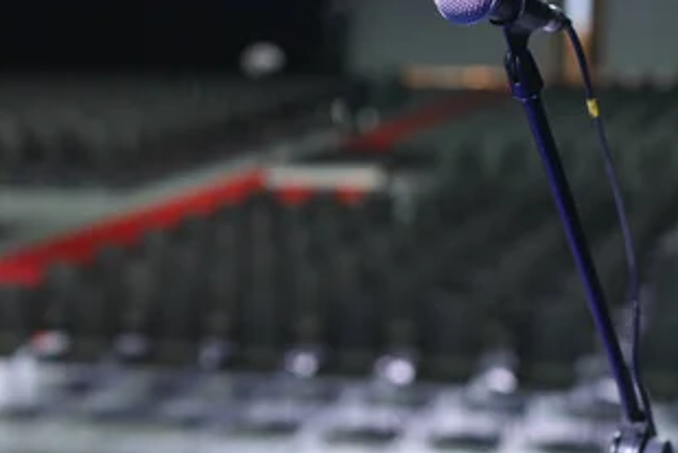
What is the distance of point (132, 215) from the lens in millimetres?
14521

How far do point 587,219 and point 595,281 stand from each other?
8059mm

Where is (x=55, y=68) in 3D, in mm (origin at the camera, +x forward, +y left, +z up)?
(28711, 5262, 2925)

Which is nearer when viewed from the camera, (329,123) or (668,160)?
(668,160)

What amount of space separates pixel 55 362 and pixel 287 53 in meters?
20.8

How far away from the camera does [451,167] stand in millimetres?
13550

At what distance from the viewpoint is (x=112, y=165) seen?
15849 millimetres

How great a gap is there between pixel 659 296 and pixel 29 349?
3253 mm

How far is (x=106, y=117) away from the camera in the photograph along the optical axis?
17.3 meters

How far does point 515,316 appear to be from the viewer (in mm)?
7593

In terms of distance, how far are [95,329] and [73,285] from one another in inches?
11.9

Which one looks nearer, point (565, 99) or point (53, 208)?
point (53, 208)

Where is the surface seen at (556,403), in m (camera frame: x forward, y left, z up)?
(7.85, -1.10, -0.89)

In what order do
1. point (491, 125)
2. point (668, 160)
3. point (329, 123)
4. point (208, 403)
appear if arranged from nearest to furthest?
point (208, 403), point (668, 160), point (491, 125), point (329, 123)

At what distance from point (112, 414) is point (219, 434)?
638mm

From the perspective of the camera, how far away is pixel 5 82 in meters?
24.6

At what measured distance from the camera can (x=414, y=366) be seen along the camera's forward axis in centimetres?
738

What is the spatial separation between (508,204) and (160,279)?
3.06 meters

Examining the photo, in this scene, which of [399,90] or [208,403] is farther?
[399,90]

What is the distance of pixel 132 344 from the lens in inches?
345

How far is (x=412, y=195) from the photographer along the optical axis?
1356 cm

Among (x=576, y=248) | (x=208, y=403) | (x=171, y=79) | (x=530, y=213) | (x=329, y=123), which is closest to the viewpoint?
(x=576, y=248)

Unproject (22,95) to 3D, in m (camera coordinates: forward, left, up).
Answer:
(21.25, 4.35, 1.80)
